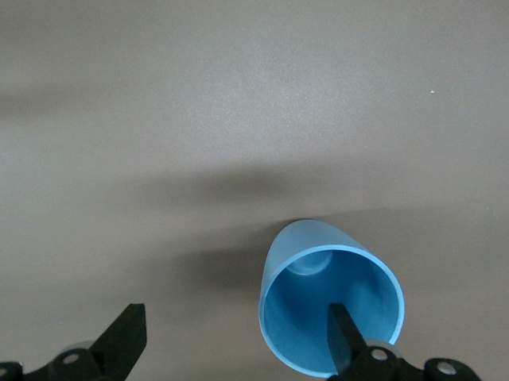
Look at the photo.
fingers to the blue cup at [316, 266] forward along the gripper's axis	0.109 m.
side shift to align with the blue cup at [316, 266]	Right 0.063 m.
